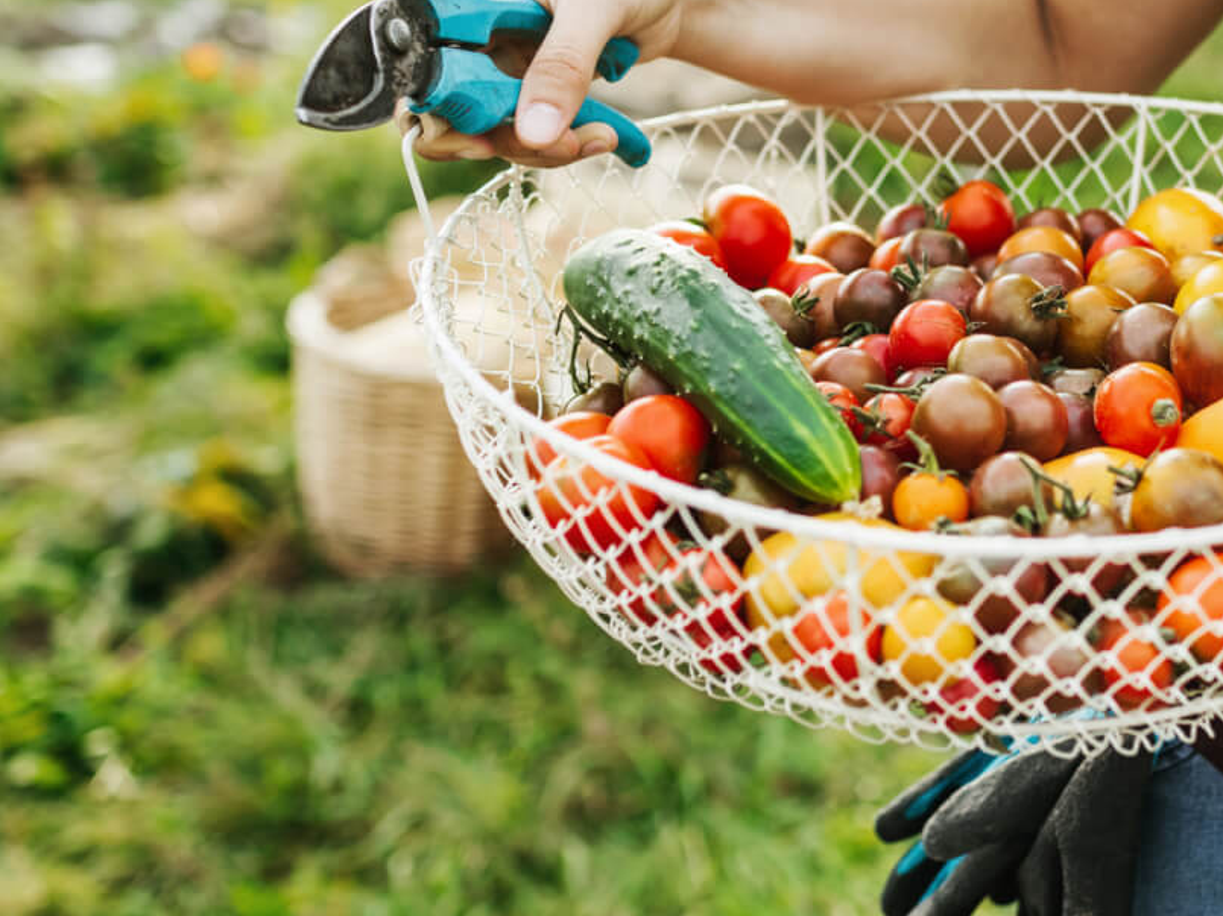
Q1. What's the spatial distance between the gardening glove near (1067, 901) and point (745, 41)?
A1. 384 millimetres

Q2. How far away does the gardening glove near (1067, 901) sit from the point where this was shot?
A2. 965 millimetres

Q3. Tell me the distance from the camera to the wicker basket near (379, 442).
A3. 1984 millimetres

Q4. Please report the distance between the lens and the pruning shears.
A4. 811 millimetres

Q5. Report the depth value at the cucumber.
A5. 797 millimetres

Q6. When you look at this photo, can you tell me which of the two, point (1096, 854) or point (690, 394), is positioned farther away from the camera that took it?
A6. point (1096, 854)

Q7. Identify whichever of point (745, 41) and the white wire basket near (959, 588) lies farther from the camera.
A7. point (745, 41)

